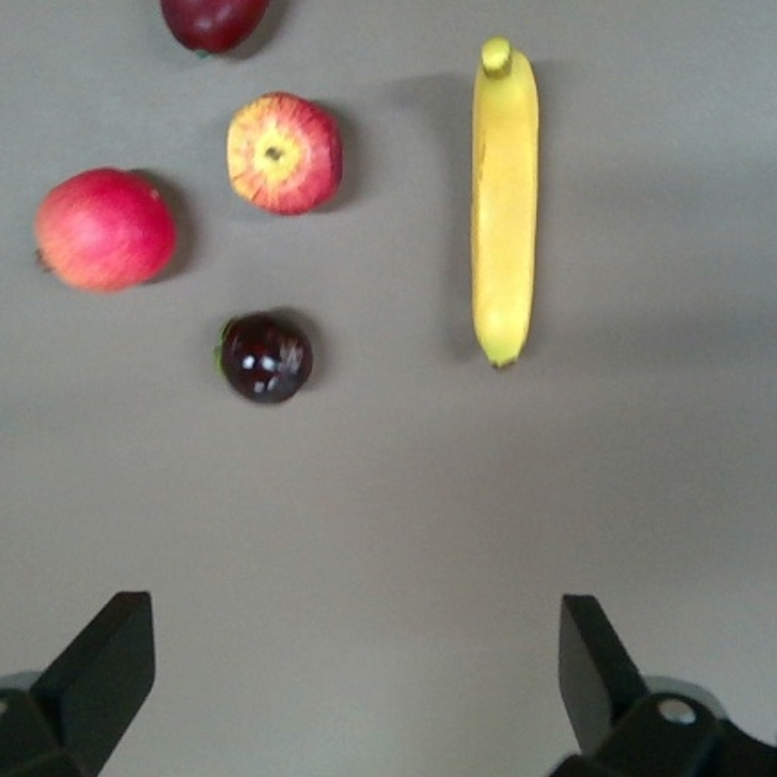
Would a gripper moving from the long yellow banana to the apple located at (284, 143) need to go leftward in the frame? yes
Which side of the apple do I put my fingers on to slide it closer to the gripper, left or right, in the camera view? left
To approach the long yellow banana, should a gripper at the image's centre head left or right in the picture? right
